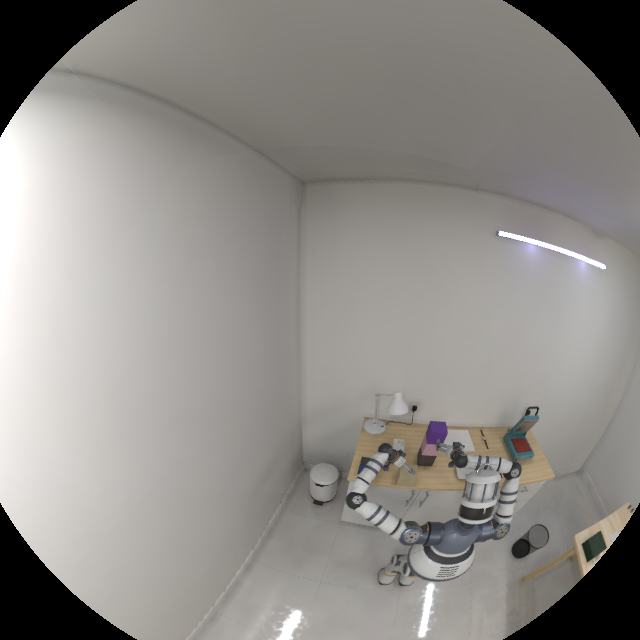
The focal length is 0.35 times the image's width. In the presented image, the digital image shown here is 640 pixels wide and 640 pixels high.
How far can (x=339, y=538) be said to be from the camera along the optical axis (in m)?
1.20

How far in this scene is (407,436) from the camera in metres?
1.36

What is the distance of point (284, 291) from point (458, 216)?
117.5cm

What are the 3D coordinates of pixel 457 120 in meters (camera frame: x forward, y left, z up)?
(0.425, -0.464, 0.673)

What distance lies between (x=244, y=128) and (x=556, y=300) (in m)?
2.07

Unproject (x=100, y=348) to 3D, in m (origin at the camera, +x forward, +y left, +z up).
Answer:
(0.349, 0.536, -0.070)

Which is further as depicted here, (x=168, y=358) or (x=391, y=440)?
(x=391, y=440)

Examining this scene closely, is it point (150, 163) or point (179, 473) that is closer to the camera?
point (150, 163)

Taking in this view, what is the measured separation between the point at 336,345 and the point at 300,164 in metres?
1.18

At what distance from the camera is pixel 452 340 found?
1.27 m

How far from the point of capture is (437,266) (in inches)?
47.10

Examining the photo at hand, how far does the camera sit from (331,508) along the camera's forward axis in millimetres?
1511

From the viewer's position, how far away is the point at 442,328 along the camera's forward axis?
1275 mm

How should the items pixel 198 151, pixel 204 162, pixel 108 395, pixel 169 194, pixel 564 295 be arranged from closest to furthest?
1. pixel 108 395
2. pixel 169 194
3. pixel 198 151
4. pixel 204 162
5. pixel 564 295

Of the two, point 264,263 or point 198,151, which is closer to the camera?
point 198,151

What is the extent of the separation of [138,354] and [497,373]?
193.6 centimetres

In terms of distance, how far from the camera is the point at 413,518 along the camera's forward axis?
105.2 centimetres

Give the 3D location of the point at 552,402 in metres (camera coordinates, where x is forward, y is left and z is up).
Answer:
(1.041, -1.979, -0.702)

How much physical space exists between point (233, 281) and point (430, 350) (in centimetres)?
123.9

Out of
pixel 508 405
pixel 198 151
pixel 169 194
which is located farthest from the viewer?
pixel 508 405

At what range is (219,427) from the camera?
812mm

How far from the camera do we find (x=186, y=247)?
1.951 feet

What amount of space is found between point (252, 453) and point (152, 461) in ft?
2.27
